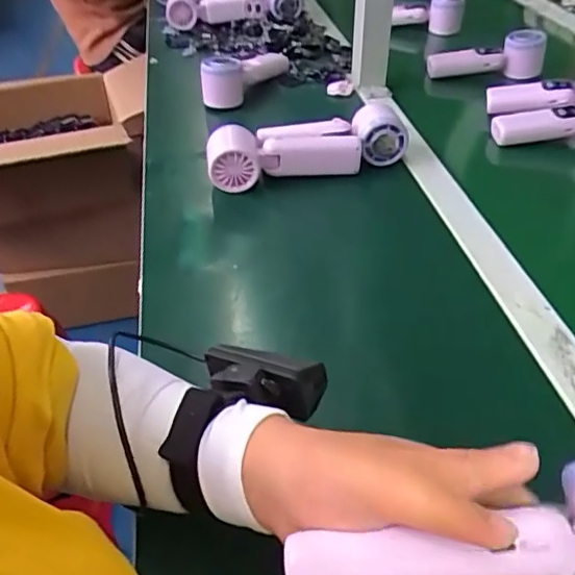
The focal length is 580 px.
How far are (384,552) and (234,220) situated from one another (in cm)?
47.1

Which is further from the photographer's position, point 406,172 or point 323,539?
point 406,172

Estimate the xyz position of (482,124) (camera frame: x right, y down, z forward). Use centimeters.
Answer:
(32.4, -27.0, 97.0)

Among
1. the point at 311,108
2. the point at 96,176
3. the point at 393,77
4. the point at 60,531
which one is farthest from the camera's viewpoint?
the point at 96,176

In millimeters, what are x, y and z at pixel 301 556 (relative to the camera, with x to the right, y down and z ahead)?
(5, 104, 227)

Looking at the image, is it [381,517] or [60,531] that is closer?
[381,517]

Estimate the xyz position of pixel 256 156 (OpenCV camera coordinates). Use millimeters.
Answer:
(-33, -139, 623)

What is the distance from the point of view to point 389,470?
0.718ft

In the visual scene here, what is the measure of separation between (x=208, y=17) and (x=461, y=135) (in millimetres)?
518

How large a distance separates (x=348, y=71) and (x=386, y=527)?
770mm

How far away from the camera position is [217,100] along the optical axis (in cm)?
79.8

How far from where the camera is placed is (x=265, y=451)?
26.7 centimetres

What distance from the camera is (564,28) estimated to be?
3.651 feet

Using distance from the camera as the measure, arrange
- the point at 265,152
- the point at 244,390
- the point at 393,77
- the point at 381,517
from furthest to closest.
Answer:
the point at 393,77
the point at 265,152
the point at 244,390
the point at 381,517

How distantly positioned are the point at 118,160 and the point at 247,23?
1.373ft

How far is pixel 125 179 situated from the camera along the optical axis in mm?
1302

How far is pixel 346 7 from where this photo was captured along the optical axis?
1399 mm

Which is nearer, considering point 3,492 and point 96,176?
point 3,492

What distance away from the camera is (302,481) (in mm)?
238

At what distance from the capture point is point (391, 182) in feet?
2.175

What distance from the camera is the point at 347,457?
0.775 ft

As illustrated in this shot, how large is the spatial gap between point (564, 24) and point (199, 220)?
37.22 inches

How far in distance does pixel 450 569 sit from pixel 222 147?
0.496 m
